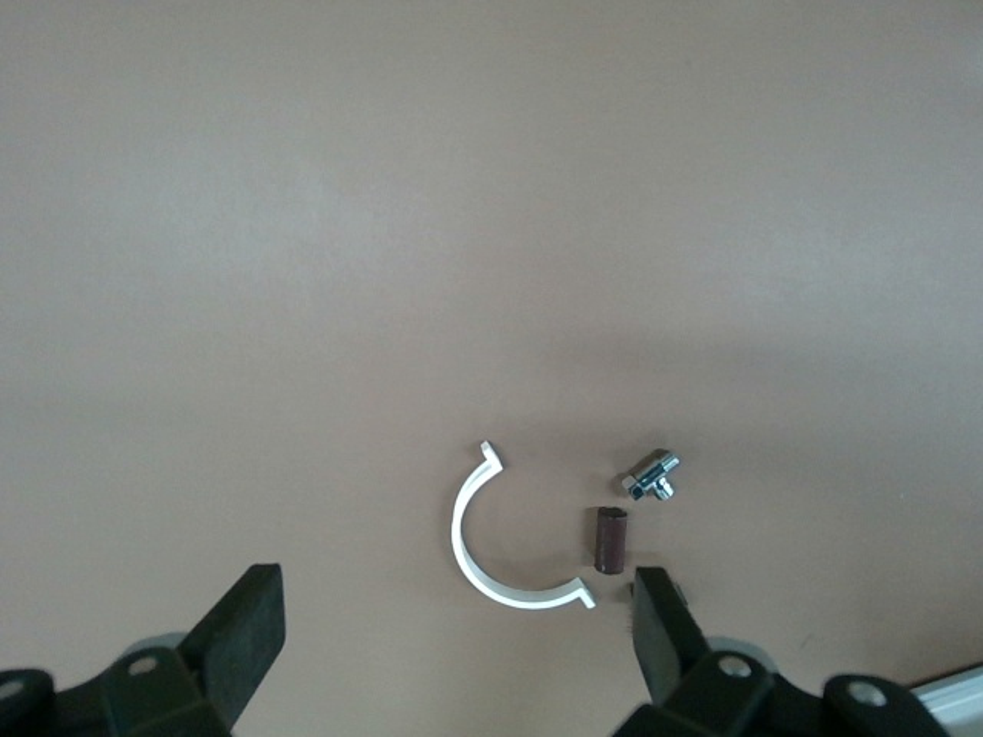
Input: How far is the brown cylinder from the closed-fingertip point along each camera axis (x right, y down, z forward)? Report x, y, z in meters, measured from the fingertips.
Output: (0.123, 0.078, 0.417)
Input: where's the metal fitting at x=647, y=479 relative to the fingertips? xyz in meters, axes x right, y down, z forward
Output: (0.158, 0.040, 0.419)
